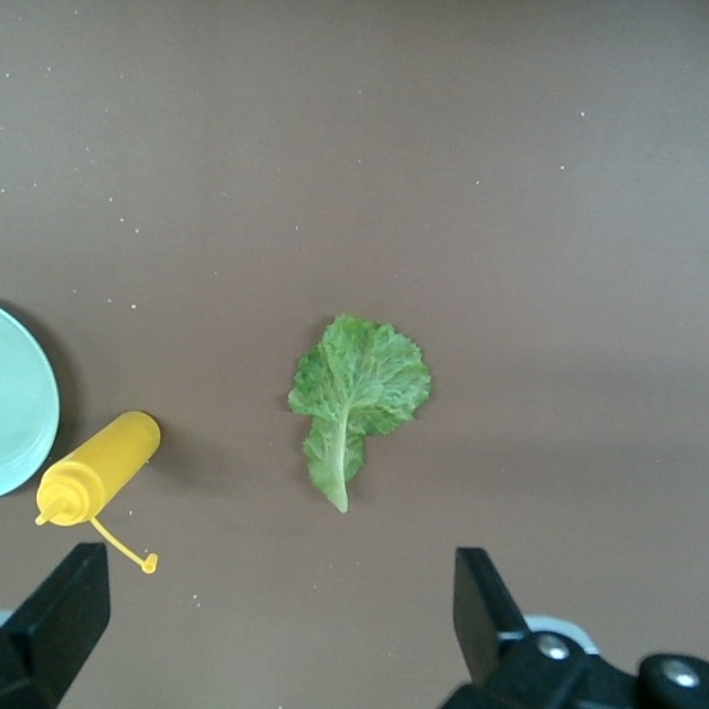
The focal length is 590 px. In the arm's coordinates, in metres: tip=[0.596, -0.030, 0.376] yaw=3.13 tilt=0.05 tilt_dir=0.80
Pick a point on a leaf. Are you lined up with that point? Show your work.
Leaf: pixel (363, 380)
Spot straight below the gripper: (324, 350)
Gap right in the image ≈ 0.034 m
Gap up in the image ≈ -0.027 m
Image right, in the arm's axes = (cos(yaw), sin(yaw)) = (cos(3.13), sin(3.13)) = (-1.000, 0.012)
Image up, in the arm's axes = (-sin(yaw), cos(yaw)) = (-0.012, -1.000)
Move = gap right × image right + gap up × image up = 0.034 × (-1.000, 0.012) + (-0.027) × (-0.012, -1.000) = (-0.034, 0.027) m
Goal = tip + move = (0.596, -0.030) + (-0.034, 0.027) = (0.562, -0.003) m
Distance to move = √((-0.034)² + 0.027²) = 0.043 m
Lined up (within 0.02 m)? 0.043 ≥ 0.02, so no
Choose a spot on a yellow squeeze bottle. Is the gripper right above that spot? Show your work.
Yellow squeeze bottle: pixel (86, 479)
Spot straight below the gripper: (324, 350)
Gap right in the image ≈ -0.164 m
Gap up in the image ≈ -0.071 m
Image right, in the arm's axes = (cos(yaw), sin(yaw)) = (cos(3.13), sin(3.13)) = (-1.000, 0.012)
Image up, in the arm's axes = (-sin(yaw), cos(yaw)) = (-0.012, -1.000)
Move = gap right × image right + gap up × image up = -0.164 × (-1.000, 0.012) + (-0.071) × (-0.012, -1.000) = (0.165, 0.069) m
Goal = tip + move = (0.596, -0.030) + (0.165, 0.069) = (0.761, 0.039) m
Distance to move = √(0.165² + 0.069²) = 0.179 m
Lined up (within 0.02 m)? 0.179 ≥ 0.02, so no
